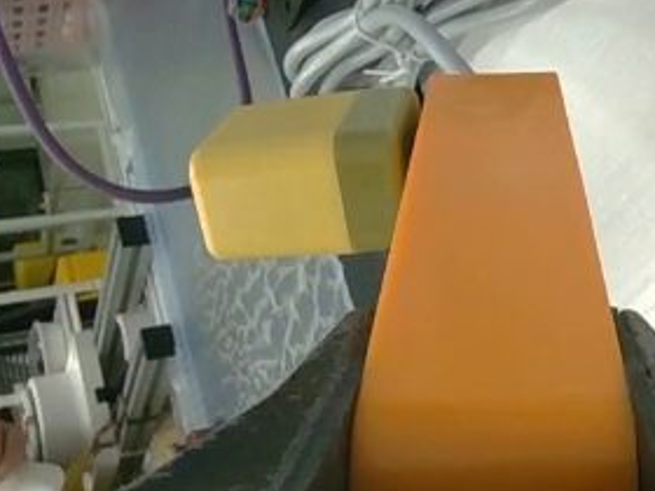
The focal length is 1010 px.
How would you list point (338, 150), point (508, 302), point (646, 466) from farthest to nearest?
point (338, 150)
point (508, 302)
point (646, 466)

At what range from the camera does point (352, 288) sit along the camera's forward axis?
1.663 feet

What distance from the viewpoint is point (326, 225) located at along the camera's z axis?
218 millimetres

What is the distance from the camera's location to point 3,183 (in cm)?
530.7

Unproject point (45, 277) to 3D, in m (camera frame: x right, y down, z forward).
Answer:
(-1.210, 0.135, 4.746)

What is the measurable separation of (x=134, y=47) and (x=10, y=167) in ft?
15.308

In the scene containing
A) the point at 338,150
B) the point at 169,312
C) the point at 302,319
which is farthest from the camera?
the point at 169,312

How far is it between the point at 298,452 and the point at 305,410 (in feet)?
0.037

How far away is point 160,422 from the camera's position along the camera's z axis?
3.273 ft

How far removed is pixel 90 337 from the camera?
3.743 ft

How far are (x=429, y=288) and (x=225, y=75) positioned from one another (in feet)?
1.774

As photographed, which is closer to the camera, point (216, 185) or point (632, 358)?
point (632, 358)

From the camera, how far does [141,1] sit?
847mm

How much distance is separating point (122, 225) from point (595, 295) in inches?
33.10

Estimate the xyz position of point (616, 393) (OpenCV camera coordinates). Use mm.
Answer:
(31, 16, 107)

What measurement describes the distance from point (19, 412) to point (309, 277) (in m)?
0.650

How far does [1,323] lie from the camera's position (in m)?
4.101

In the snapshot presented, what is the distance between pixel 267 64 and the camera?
0.584 m

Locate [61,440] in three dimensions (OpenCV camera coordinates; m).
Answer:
(-0.266, 0.201, 1.113)

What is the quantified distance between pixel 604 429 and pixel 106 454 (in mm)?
1022

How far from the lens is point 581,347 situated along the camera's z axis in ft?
0.383

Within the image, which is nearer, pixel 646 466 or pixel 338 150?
pixel 646 466

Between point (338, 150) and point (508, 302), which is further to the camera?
point (338, 150)
